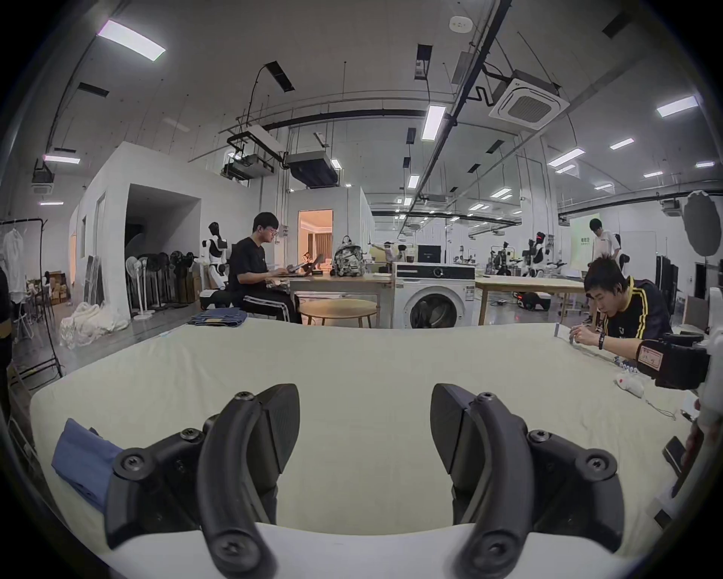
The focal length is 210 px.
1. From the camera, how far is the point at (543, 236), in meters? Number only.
3.18
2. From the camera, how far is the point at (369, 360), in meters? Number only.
0.66
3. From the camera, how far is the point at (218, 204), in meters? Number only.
4.31
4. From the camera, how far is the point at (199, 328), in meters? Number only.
0.77
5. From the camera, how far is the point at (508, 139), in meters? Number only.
4.96
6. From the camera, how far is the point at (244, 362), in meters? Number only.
0.57
